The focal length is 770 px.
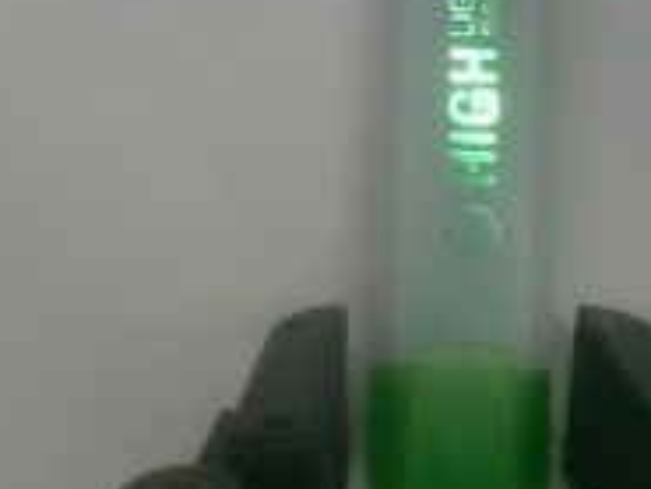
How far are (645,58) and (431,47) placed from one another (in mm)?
36

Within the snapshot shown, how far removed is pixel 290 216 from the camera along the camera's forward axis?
118 mm

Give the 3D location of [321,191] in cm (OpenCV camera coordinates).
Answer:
(0.0, -0.8, 11.8)

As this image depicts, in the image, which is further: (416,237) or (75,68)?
(75,68)

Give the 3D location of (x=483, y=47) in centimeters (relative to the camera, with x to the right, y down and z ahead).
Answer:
(2.1, -2.6, 10.3)

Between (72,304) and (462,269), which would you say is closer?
(462,269)

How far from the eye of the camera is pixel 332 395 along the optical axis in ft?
0.269

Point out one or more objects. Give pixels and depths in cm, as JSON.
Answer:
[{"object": "green highlighter", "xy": [462, 244], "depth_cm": 9.9}]

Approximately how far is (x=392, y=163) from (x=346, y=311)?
24 millimetres

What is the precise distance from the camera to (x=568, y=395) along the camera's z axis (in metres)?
0.091

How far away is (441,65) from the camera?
0.341 ft

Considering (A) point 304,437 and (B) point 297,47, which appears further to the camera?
(B) point 297,47

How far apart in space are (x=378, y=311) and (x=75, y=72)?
0.199 ft

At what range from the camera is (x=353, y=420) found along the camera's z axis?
10.0 cm

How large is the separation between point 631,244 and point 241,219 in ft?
0.193

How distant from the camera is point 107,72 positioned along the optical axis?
125 millimetres

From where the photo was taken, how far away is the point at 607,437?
80 millimetres

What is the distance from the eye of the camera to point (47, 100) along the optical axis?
0.125 m
